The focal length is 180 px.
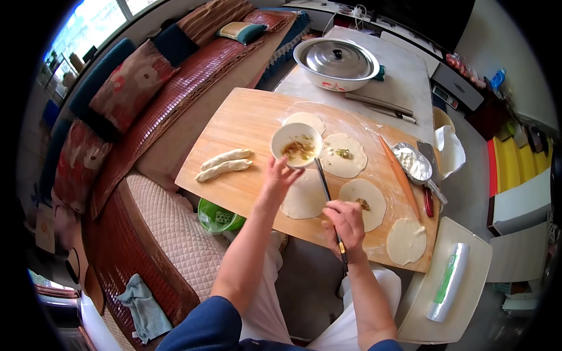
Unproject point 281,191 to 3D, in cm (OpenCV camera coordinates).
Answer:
(-2.2, 1.8, 42.3)

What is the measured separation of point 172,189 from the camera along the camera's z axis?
89.4 cm

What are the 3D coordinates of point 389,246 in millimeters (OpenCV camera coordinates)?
(295, 190, 459)

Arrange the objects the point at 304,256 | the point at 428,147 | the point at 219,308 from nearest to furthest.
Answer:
the point at 219,308
the point at 428,147
the point at 304,256

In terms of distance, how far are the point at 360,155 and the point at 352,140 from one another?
0.062m

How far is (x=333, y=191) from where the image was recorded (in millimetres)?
523

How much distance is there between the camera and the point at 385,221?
0.486 m

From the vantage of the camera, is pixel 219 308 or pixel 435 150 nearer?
pixel 219 308

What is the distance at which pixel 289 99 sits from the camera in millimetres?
666

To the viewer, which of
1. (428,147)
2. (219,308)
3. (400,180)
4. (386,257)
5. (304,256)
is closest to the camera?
(219,308)

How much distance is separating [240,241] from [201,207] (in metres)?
0.519

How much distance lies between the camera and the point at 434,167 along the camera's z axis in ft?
1.752

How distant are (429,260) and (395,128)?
0.507 meters

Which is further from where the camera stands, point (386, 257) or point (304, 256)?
point (304, 256)

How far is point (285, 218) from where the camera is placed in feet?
1.644

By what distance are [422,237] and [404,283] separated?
23.1 cm

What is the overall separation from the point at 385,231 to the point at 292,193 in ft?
1.013

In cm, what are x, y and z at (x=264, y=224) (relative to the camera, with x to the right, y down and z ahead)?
(-5.8, 9.0, 38.6)

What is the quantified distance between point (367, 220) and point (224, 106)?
68.5 cm

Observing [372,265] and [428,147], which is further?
[428,147]

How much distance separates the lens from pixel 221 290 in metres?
0.305

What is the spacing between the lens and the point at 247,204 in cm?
53.5

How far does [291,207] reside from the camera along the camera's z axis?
513 millimetres
